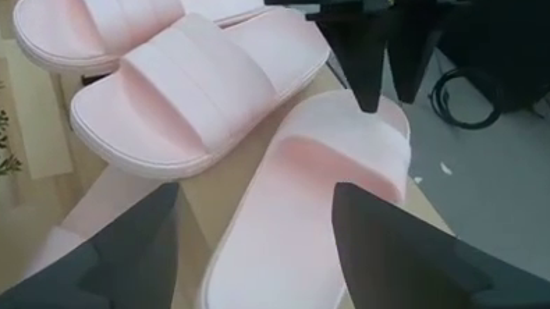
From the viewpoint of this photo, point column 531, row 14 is 2.13 m away.
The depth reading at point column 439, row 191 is 1.89 m.
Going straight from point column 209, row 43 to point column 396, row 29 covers 0.13 m.
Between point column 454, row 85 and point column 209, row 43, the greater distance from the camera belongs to point column 454, row 85.
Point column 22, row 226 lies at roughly 0.40 m from the camera.
